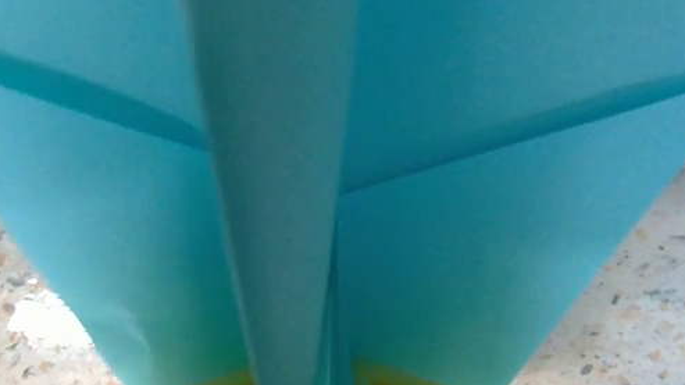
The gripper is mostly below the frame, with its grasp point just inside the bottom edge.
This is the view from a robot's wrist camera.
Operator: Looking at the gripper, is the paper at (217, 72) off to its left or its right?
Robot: Left, as far as I can tell.
